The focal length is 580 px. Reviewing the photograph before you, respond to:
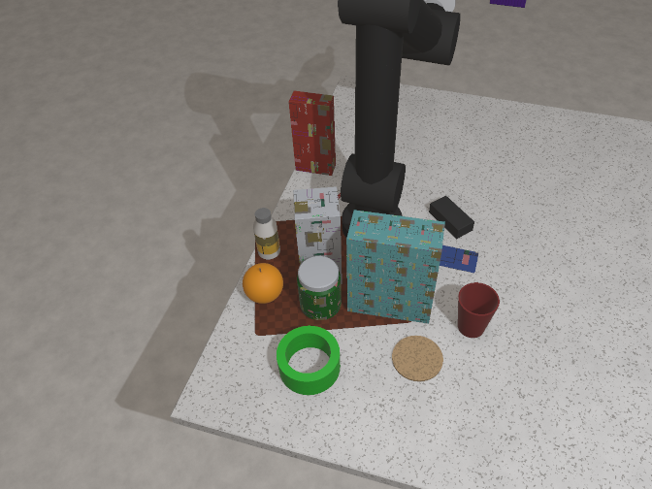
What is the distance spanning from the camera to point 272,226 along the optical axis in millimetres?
1112

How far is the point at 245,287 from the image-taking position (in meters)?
1.063

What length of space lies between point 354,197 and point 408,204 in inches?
8.03

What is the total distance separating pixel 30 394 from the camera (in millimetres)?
1663

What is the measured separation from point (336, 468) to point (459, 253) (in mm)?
484

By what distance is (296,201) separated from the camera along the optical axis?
3.286 feet

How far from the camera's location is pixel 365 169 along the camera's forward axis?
1052mm

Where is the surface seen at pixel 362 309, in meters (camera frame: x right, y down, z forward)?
(0.067, 0.120, 1.067)

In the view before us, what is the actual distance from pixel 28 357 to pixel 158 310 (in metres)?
0.389

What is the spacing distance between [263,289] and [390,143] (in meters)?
0.345

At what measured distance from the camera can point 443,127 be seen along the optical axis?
4.663 feet

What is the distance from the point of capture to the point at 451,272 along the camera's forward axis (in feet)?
3.712

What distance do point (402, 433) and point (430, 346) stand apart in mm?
166

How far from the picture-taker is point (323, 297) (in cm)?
101.0

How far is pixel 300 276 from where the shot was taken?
1.009 metres

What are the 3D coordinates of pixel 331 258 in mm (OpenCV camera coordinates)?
(10, 26, 1060)

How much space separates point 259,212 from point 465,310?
1.374 ft

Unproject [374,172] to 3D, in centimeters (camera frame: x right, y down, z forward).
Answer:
(8.7, -13.1, 105.0)
